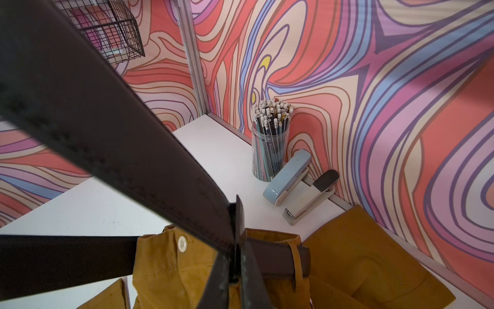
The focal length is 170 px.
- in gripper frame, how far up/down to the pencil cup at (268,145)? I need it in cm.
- down: 6.9 cm
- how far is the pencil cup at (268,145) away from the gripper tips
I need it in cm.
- 31.0 cm
